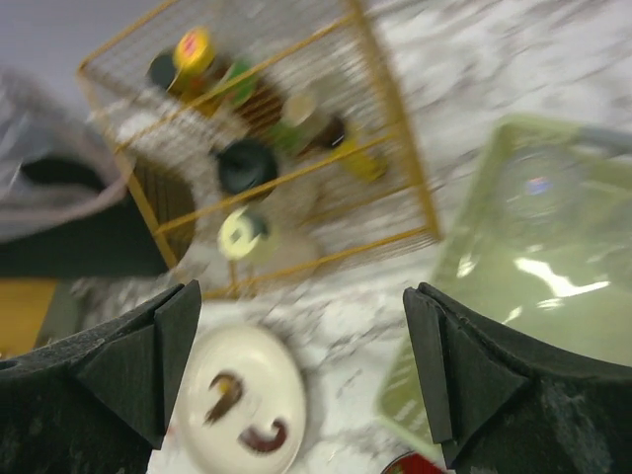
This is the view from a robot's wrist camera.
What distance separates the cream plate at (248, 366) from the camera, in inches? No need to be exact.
about 20 in

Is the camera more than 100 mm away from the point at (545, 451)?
no

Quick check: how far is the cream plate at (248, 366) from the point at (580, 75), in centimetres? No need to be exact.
about 50 cm

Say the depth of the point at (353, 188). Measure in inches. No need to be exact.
about 19 in

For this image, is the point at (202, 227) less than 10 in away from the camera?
no

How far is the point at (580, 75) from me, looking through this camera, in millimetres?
about 385 mm

